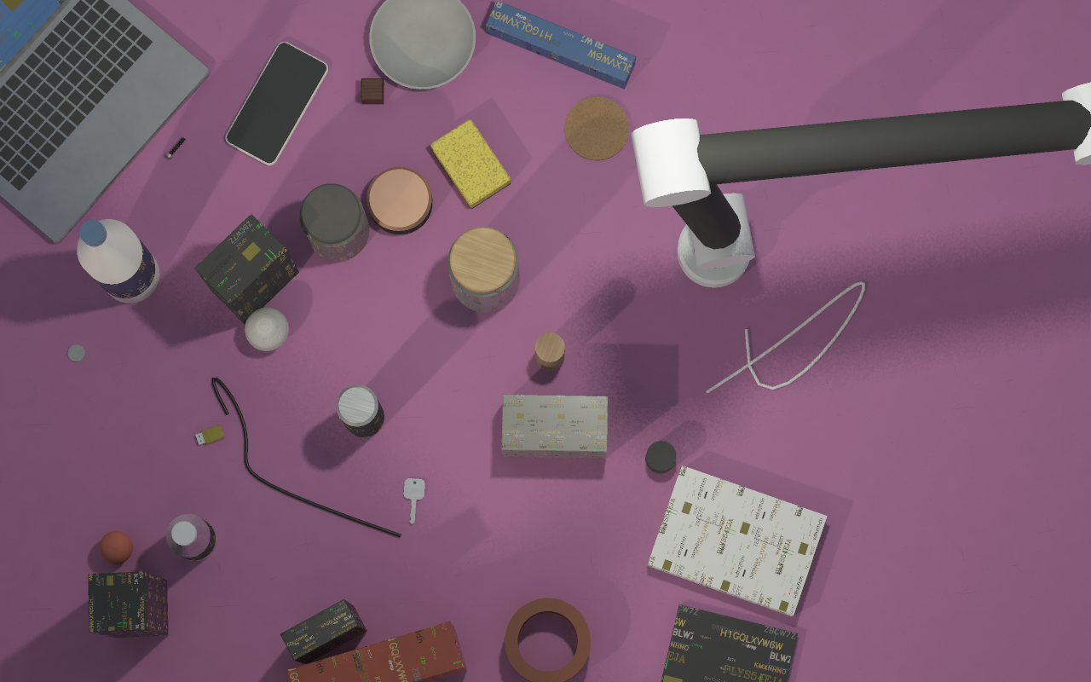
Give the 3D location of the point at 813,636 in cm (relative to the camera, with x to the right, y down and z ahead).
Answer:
(34.3, 37.8, 348.0)

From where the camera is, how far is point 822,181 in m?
3.57

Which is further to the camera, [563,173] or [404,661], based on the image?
[563,173]

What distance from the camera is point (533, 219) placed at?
3.56 meters

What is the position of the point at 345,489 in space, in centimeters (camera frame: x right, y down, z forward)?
(-25.8, 19.2, 350.8)

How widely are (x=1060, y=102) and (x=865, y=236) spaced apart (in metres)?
0.57

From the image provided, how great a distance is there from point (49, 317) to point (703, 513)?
0.89m

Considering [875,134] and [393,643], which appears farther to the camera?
[393,643]

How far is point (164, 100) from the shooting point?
357.1 centimetres

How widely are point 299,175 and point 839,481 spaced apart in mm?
811

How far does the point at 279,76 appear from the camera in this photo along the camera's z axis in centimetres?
357.9

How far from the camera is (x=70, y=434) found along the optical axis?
3.52 meters

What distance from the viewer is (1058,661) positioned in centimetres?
347.4

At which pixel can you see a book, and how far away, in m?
(737, 540), 3.470 m

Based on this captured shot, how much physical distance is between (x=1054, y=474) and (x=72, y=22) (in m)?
1.41

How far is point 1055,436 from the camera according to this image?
11.536ft

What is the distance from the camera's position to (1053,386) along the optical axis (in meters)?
3.53
